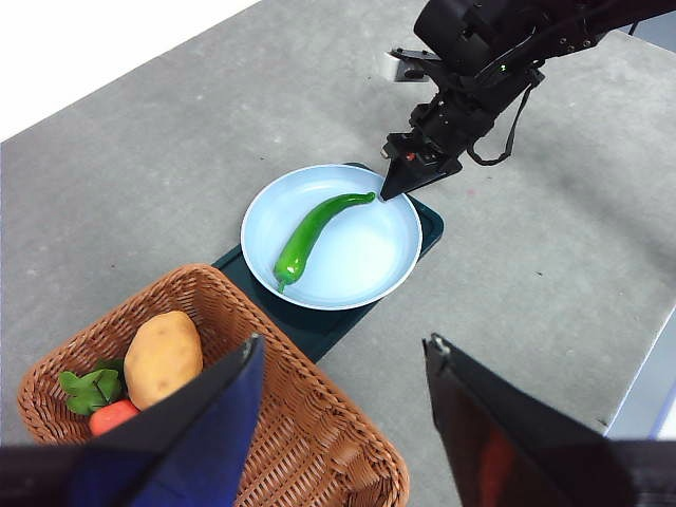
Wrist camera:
**How far is the spot at pixel x=593, y=104 from me, looking through this camera? (in centimeters) Tell me briefly.**
About 70.3 cm.

**Which sits further from the lens, the spot at pixel x=60, y=289 or the spot at pixel x=107, y=435? Answer in a sentence.**
The spot at pixel x=60, y=289, it's more distant.

**How much distance separates the camera from the spot at pixel x=356, y=458? (in centimeters) Answer in a sentence.**
The spot at pixel x=356, y=458 sits about 39.0 cm away.

**please estimate depth for the spot at pixel x=260, y=233
(in centimeters) Tell me briefly.**
Looks like 55.2 cm.

**Estimate depth: the spot at pixel x=551, y=289. (in centimeters) Tell me briefly.**
Roughly 52.4 cm from the viewpoint.

**Report the depth value at the spot at pixel x=20, y=302. (in centimeters) Tell me briefly.**
Roughly 51.2 cm from the viewpoint.

